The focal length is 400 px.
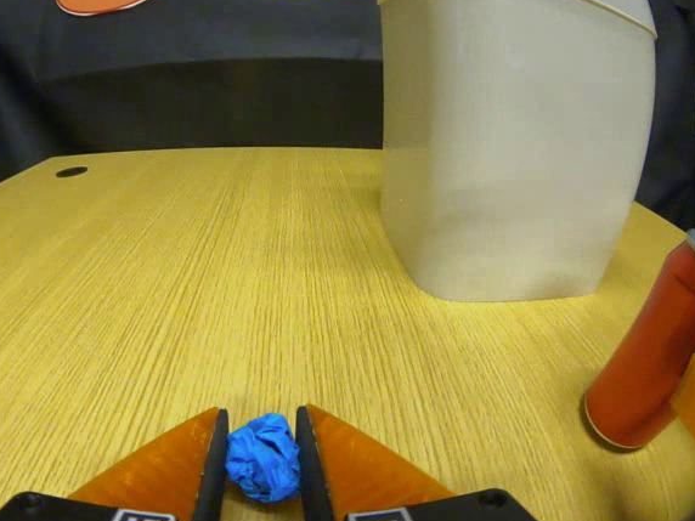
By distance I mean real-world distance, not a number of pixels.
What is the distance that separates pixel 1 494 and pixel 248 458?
4.57 inches

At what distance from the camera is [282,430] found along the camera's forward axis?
4.91 inches

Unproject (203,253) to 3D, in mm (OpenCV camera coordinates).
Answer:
(-111, -6, 286)

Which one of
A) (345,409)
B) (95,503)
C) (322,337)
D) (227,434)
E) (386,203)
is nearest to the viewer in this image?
(95,503)

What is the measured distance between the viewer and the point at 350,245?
0.319 m

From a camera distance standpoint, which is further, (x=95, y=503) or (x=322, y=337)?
(x=322, y=337)

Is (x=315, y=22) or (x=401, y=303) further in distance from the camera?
(x=315, y=22)

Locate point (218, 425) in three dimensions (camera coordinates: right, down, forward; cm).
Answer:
(-4.5, 7.0, 12.5)

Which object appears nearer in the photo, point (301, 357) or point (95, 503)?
point (95, 503)

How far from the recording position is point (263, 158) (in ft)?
1.843

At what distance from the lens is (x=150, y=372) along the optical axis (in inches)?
6.73

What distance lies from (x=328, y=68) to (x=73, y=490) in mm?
667

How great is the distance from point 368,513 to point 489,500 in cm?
2.9

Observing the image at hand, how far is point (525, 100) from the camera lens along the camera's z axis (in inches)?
7.35

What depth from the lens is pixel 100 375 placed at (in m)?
0.160

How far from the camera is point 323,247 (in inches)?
12.31

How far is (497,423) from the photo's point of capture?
16.7 centimetres

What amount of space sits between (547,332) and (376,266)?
13.8cm

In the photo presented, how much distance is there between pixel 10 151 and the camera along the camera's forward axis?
1.760 feet

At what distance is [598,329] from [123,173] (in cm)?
58.6

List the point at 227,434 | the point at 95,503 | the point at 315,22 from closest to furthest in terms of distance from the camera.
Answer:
the point at 95,503 < the point at 227,434 < the point at 315,22

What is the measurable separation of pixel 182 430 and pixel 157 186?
393mm

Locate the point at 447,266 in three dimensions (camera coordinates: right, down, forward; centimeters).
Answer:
(6.7, 0.5, 25.3)
